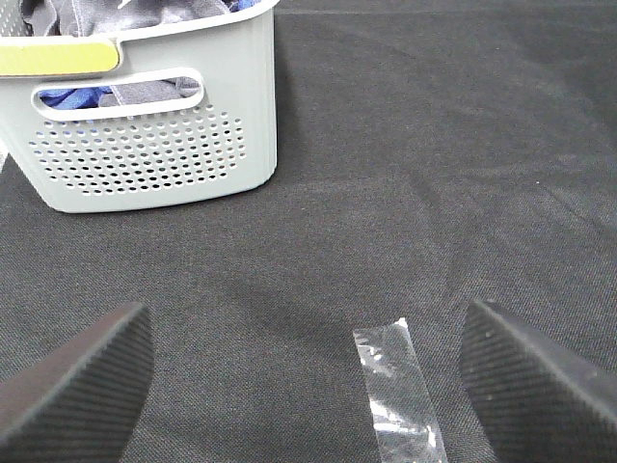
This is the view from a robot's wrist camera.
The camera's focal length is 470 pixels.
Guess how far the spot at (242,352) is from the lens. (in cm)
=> 37.0
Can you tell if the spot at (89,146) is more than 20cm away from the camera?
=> Yes.
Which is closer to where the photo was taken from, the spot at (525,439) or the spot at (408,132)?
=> spot at (525,439)
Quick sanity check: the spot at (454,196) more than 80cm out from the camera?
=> No.
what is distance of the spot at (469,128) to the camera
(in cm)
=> 54.1
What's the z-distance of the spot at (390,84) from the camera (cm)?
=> 59.4
